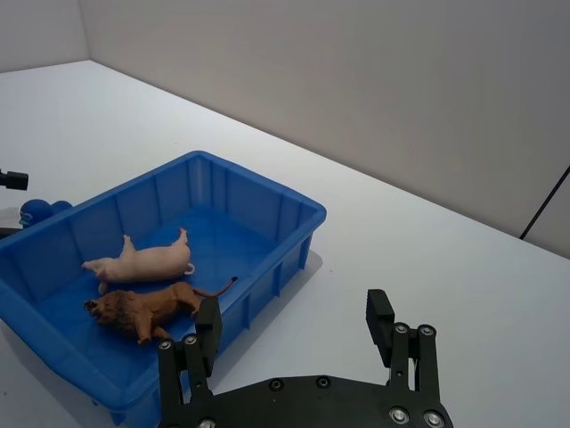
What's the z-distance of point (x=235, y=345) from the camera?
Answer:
Roughly 11.7 inches.
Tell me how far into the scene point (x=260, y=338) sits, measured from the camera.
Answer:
It's roughly 12.1 inches from the lens.
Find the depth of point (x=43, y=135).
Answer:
Around 21.3 inches.
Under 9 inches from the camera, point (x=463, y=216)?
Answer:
No
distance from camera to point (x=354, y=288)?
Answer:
It's 14.3 inches away.
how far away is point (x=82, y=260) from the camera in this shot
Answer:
12.7 inches or so.
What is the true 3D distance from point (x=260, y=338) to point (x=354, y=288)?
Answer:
The distance is about 4.5 inches.
